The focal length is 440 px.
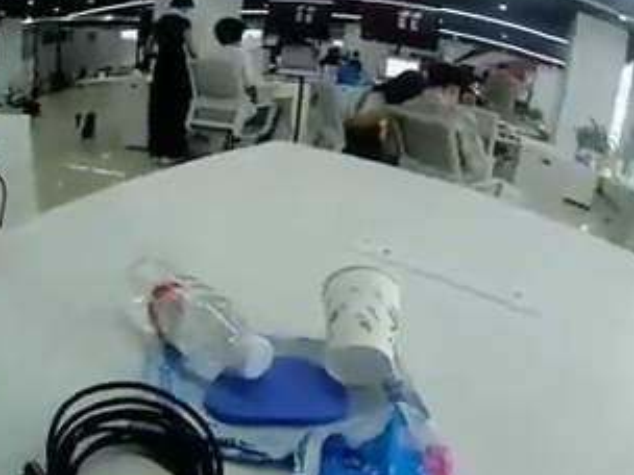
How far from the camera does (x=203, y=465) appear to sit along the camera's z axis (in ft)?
0.798

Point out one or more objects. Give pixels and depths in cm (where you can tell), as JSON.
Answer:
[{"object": "coiled black cable", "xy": [130, 451]}, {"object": "paper cup", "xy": [359, 321], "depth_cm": 33.0}, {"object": "clear plastic bottle", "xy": [197, 326]}, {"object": "smooth white worktop", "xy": [610, 378], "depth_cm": 41.9}]

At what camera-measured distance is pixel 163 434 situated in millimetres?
260

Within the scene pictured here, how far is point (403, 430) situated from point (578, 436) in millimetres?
208

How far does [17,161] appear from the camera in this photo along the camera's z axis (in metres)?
1.740

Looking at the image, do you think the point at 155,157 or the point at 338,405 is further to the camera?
the point at 155,157

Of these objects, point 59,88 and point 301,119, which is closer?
point 301,119

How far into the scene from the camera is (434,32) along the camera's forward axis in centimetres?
294.4

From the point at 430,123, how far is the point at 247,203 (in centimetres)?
165.1

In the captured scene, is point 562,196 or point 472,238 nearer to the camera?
point 472,238

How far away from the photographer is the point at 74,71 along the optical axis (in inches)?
195.97

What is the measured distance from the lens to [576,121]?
4.636 m

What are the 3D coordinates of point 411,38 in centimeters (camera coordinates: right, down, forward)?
(71.6, -151.9, 302.7)

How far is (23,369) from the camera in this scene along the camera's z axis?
11.99 inches

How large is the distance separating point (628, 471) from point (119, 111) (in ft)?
16.299

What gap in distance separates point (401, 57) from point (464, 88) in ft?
3.920

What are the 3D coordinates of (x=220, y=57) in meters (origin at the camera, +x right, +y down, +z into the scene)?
(-0.643, -1.295, 2.875)

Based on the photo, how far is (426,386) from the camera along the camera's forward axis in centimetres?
36.7
